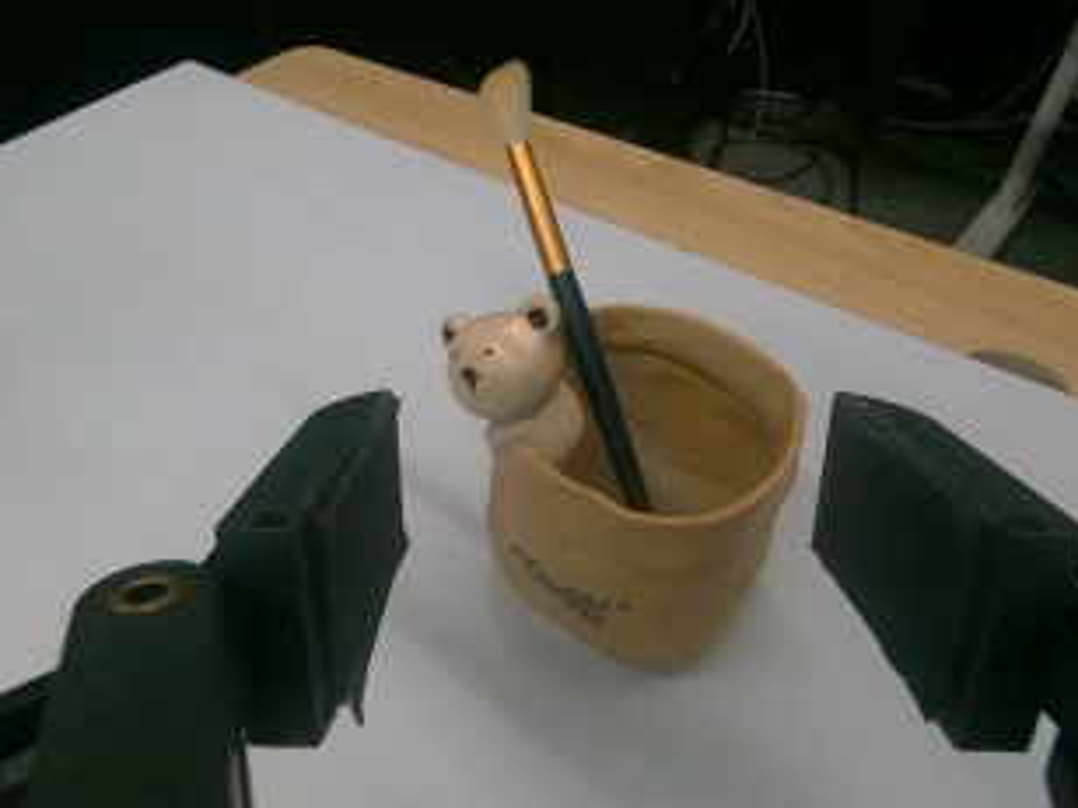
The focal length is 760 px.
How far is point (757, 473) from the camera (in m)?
0.212
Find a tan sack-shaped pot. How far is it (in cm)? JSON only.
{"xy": [635, 578], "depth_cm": 18.0}
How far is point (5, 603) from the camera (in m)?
0.250
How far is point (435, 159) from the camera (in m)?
0.422
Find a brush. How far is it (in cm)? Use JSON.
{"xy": [505, 85], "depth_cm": 19.5}
